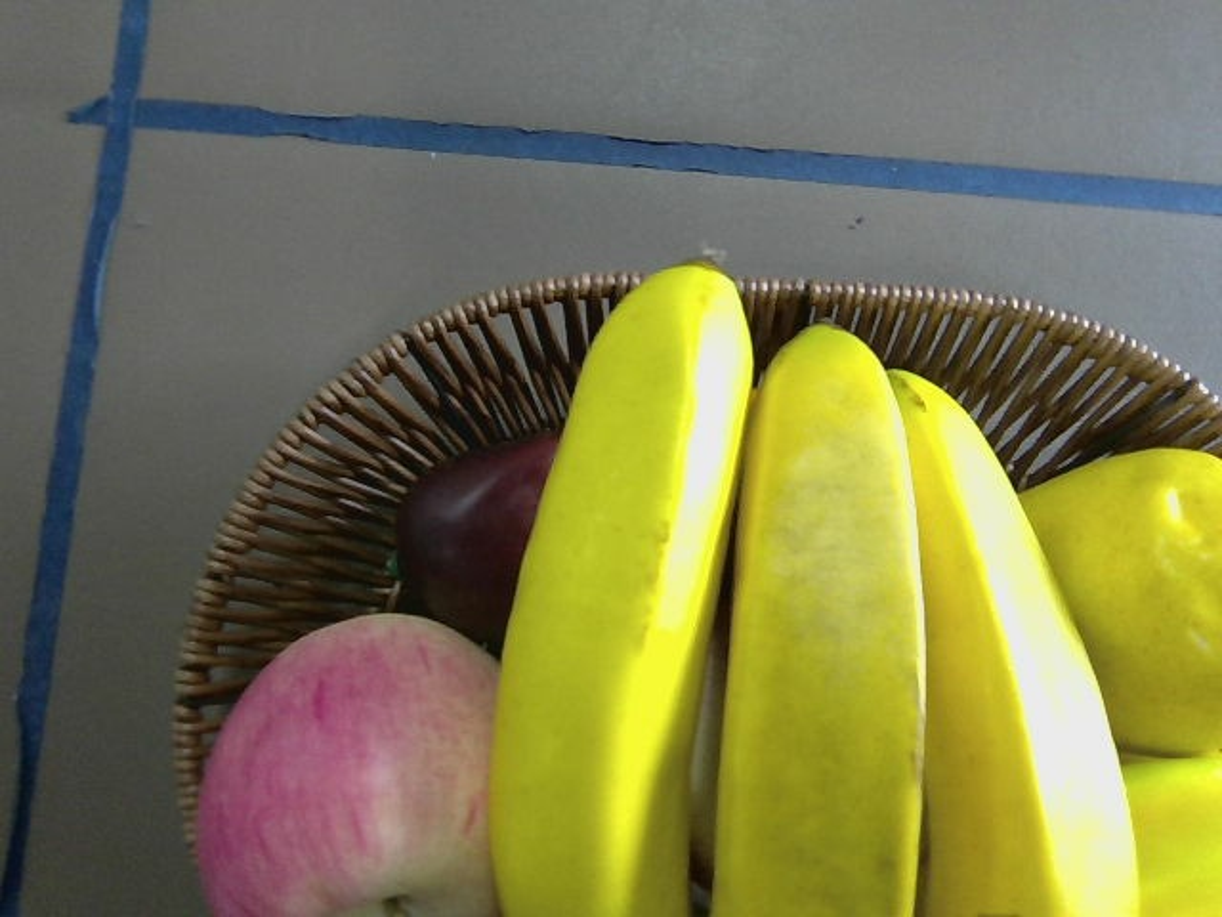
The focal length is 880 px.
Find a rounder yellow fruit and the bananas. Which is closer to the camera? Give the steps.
Rounder yellow fruit: at (1127, 591), depth: about 20.1 cm
Bananas: at (823, 629), depth: about 17.3 cm
Comparison: 17.3 < 20.1
Closer: bananas
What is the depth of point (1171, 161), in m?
0.287
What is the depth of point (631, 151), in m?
0.287
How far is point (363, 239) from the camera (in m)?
0.285
